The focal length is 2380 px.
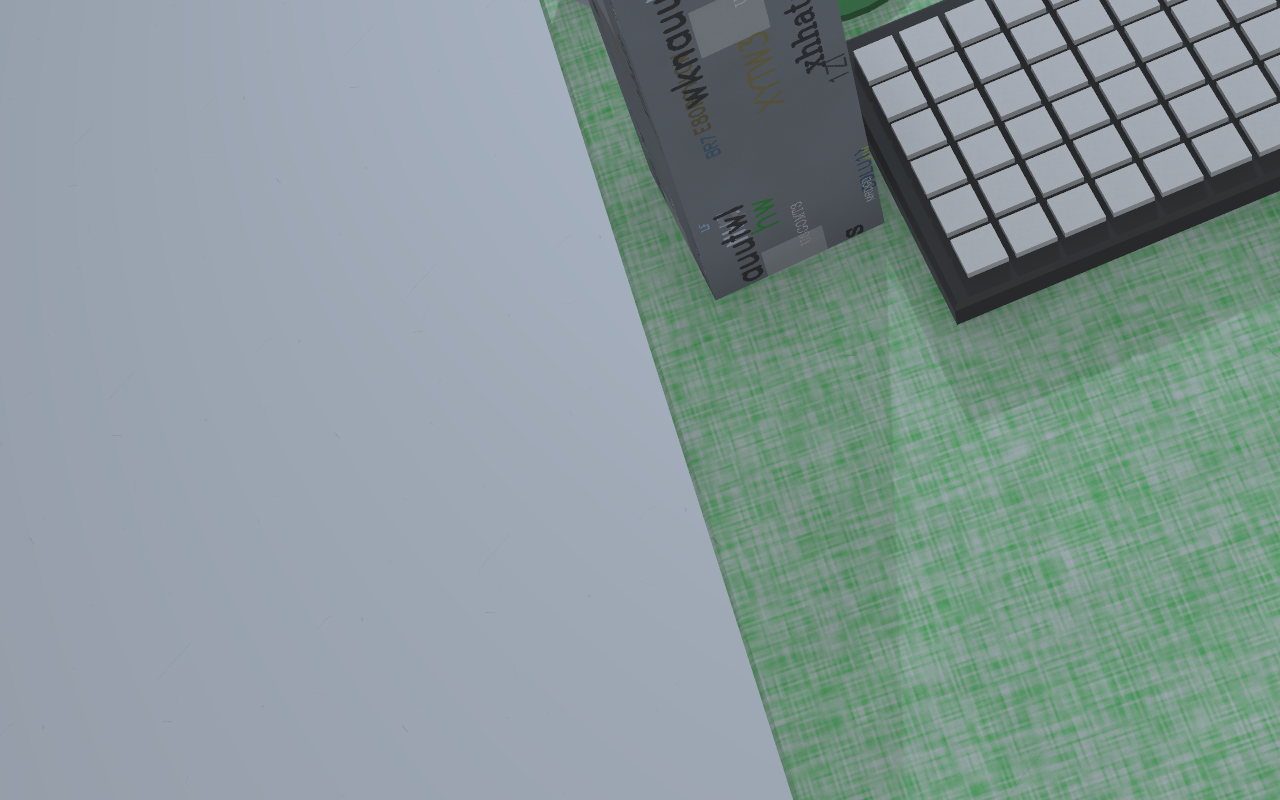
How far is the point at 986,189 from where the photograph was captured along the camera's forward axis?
875mm

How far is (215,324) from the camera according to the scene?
1.683 meters

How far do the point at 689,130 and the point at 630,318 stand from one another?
81.3cm

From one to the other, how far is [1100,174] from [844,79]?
4.63 inches

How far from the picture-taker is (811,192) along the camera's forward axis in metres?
0.861

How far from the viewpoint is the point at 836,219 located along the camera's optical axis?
882mm

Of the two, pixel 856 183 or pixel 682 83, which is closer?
pixel 682 83

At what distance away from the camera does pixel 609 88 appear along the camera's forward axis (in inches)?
37.49

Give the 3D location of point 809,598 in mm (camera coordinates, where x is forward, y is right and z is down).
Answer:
(832, 59, 69)

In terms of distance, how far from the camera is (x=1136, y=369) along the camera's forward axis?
84.7 centimetres

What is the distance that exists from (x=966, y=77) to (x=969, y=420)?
138 mm

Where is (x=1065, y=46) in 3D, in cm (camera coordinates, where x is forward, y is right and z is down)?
(89.9, 16.1, -13.3)

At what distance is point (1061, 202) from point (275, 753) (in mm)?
814

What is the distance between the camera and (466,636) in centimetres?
152.9

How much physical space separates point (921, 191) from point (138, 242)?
38.16 inches

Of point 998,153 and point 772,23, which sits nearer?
point 772,23

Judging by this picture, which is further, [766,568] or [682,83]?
[766,568]

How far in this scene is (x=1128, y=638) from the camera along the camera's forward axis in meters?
0.801

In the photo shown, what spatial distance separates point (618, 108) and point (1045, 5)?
171 mm

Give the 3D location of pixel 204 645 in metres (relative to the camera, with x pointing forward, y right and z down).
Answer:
(1.565, -0.286, 0.161)

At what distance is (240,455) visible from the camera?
5.341 feet
